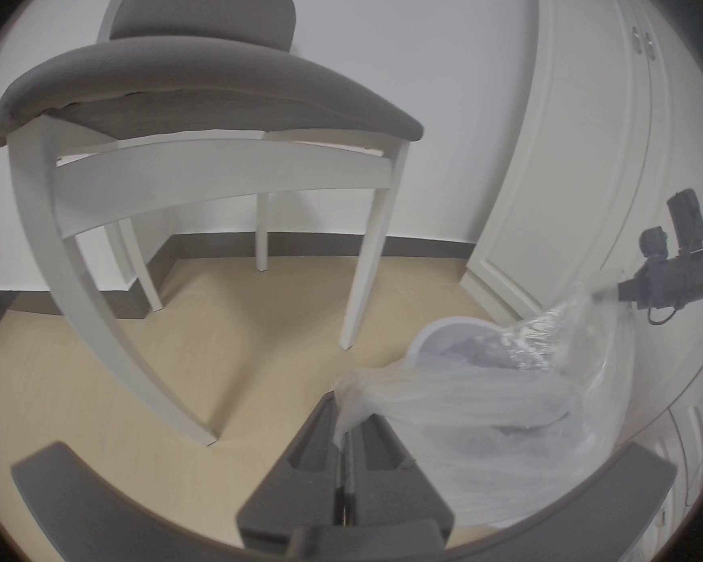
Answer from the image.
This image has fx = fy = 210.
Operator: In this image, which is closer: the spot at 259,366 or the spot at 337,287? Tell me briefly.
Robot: The spot at 259,366, it seems.
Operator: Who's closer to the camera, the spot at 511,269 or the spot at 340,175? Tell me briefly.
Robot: The spot at 340,175, I think.
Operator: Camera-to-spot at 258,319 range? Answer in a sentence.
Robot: It's about 0.468 metres away.
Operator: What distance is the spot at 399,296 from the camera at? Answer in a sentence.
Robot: It's roughly 0.662 metres from the lens.
